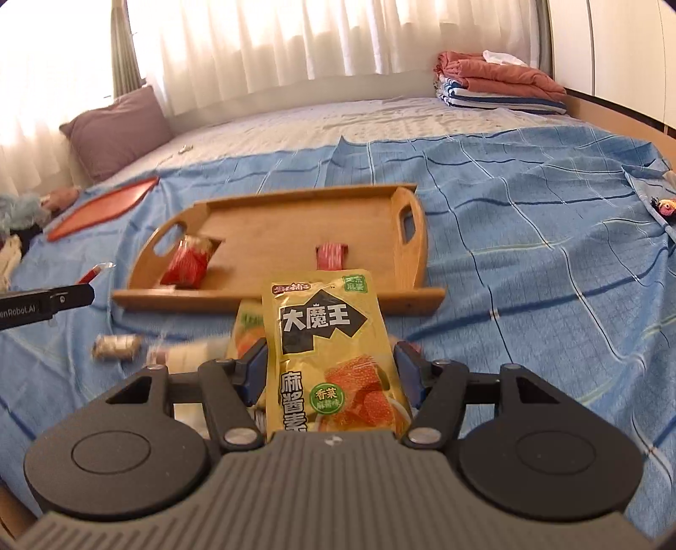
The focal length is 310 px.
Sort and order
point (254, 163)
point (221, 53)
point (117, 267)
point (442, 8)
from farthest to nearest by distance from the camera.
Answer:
point (221, 53), point (442, 8), point (254, 163), point (117, 267)

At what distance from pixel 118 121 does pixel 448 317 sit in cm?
168.3

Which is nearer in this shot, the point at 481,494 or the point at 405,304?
the point at 481,494

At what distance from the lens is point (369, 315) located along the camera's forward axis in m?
0.145

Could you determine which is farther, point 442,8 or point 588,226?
point 442,8

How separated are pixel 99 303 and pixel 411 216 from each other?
0.438 meters

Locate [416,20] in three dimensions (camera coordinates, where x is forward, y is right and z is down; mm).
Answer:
(1176, 414, -1243)

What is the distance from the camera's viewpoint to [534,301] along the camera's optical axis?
252 mm

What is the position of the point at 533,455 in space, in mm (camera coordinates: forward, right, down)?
(43, 38, 35)

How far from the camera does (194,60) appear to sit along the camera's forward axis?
4.398 ft

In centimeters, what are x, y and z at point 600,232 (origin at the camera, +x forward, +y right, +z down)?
(29.4, 34.0, -4.7)

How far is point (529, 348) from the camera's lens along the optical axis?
0.711 feet

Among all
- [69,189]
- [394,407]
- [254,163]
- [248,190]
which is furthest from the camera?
[69,189]

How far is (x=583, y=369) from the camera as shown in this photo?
186 millimetres

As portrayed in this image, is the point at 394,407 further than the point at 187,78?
No

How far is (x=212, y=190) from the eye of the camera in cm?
61.4

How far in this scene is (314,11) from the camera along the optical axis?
1171 millimetres

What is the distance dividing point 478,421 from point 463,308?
0.111 m

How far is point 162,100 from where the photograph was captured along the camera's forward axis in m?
1.488

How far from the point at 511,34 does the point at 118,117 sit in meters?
2.067

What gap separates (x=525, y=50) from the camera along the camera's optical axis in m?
1.146

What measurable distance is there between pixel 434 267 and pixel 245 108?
1.610 metres

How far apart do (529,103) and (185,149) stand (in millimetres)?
1424
